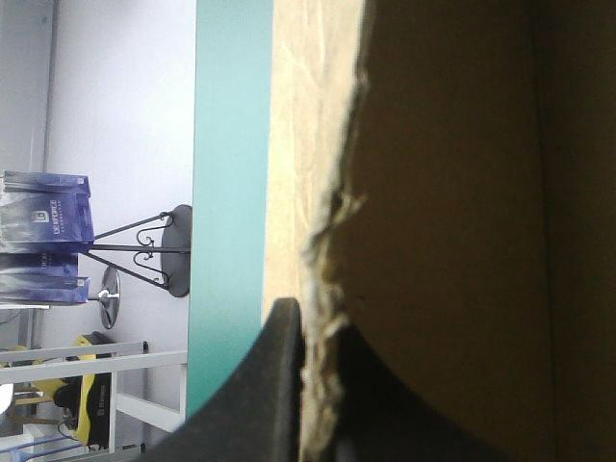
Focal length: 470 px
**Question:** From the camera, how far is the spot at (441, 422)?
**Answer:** 6.6 cm

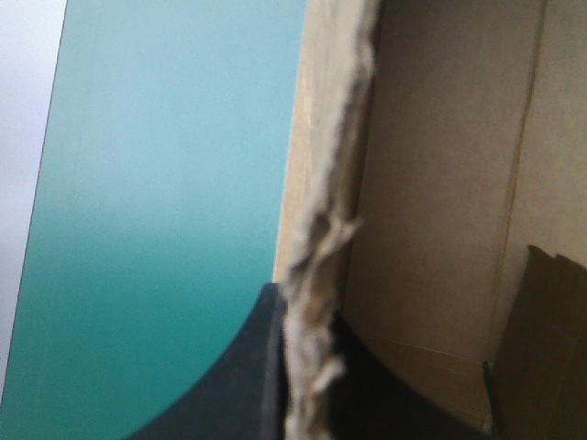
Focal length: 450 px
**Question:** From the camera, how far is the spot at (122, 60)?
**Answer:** 45.1 cm

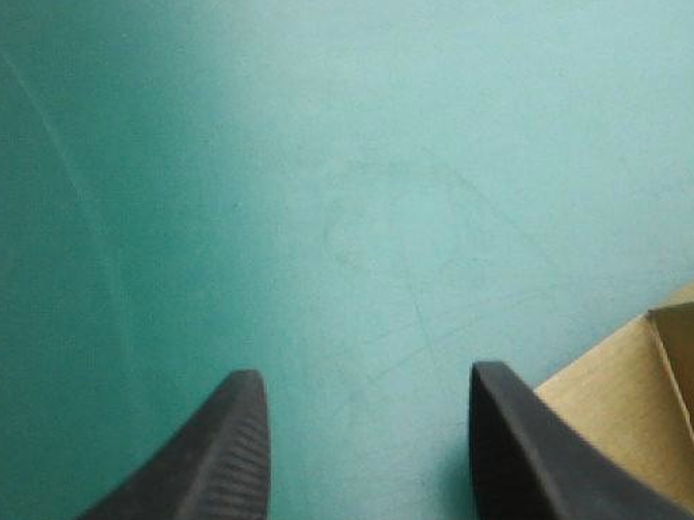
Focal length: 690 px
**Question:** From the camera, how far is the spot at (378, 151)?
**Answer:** 42.5 cm

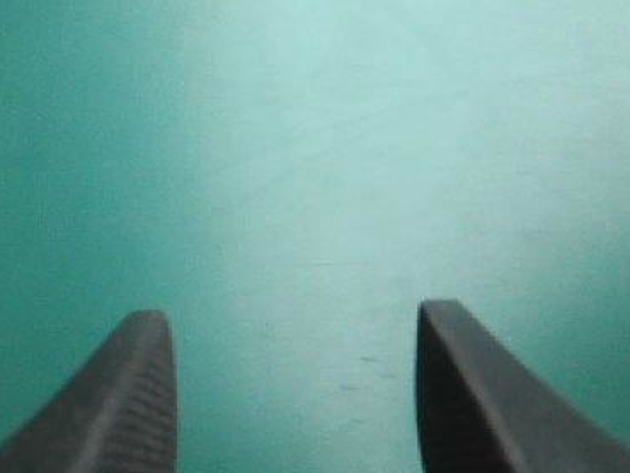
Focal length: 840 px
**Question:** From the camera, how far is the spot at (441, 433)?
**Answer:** 10.8 cm

